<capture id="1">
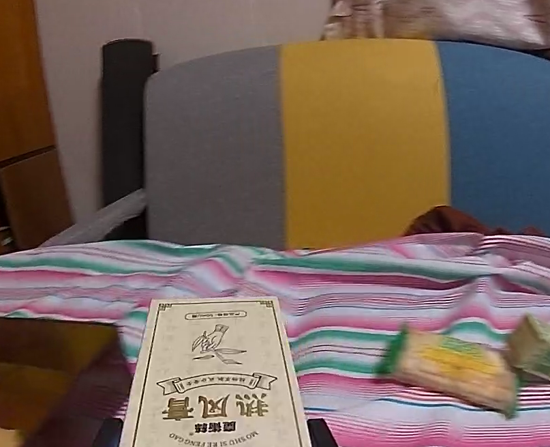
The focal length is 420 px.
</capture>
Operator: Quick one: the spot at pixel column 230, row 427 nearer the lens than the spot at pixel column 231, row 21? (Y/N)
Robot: Y.
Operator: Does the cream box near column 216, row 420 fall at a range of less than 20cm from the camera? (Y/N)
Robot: Y.
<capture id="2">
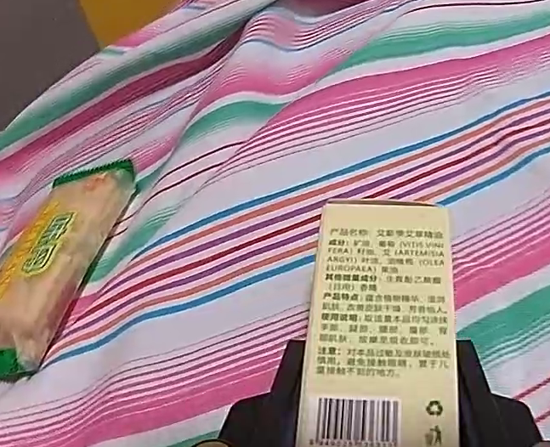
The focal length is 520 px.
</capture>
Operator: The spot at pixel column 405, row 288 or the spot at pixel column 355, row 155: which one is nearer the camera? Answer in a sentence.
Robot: Of the spot at pixel column 405, row 288 and the spot at pixel column 355, row 155, the shallower in depth is the spot at pixel column 405, row 288.
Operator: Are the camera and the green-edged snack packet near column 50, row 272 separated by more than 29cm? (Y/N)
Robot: N.
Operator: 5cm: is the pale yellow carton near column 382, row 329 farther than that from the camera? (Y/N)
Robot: Y.
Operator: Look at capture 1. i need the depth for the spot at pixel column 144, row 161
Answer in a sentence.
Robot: The photo places the spot at pixel column 144, row 161 at a depth of 106.3cm.
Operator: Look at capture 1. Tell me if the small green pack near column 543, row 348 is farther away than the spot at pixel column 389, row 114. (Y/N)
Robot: N.
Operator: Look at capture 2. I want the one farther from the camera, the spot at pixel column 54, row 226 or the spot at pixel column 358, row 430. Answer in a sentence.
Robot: From the camera's viewpoint, the farther of the spot at pixel column 54, row 226 and the spot at pixel column 358, row 430 is the spot at pixel column 54, row 226.
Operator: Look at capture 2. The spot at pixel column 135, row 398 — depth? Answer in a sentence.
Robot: Judging by eye, the spot at pixel column 135, row 398 is 15.7cm from the camera.
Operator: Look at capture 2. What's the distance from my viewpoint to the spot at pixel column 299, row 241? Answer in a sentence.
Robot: The distance from the camera to the spot at pixel column 299, row 241 is 17.1cm.
